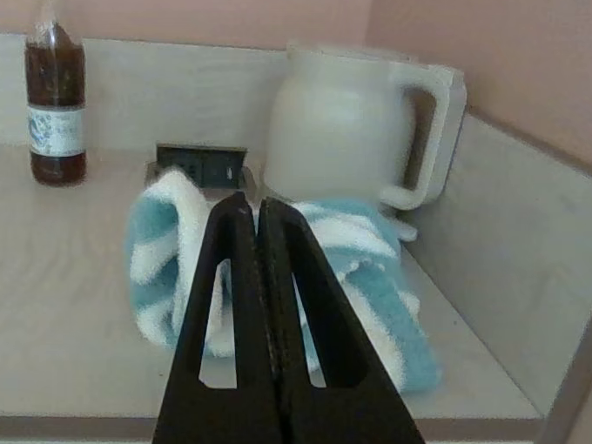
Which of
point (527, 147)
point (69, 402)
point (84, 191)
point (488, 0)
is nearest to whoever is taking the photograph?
point (69, 402)

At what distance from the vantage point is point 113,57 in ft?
2.39

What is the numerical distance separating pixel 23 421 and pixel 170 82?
540 millimetres

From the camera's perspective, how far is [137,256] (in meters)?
0.36

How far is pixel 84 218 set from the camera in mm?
567

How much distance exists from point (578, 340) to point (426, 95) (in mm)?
250

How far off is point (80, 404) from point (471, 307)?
1.022ft

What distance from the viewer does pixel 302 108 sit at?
519mm

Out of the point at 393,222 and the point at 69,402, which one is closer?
the point at 69,402

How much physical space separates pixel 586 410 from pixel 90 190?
52.1 centimetres

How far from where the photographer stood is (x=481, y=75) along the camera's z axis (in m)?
0.51

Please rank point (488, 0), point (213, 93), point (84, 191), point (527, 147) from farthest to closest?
point (213, 93) > point (84, 191) > point (488, 0) > point (527, 147)

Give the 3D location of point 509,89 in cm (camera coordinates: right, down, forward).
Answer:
(16.4, -10.3, 46.8)

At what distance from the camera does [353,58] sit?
1.615 ft

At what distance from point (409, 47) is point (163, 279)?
416 mm

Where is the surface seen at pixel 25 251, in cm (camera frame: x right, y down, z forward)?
(-25.1, 2.7, 48.9)

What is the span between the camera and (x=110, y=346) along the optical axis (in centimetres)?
38.6

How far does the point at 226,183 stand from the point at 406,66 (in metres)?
0.28

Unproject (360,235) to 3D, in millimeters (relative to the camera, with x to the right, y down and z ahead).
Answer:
(45, 10, 420)

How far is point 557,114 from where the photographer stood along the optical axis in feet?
1.36

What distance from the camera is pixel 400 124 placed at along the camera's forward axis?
1.697 ft

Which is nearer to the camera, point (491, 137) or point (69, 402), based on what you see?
point (69, 402)

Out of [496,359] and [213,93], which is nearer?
[496,359]
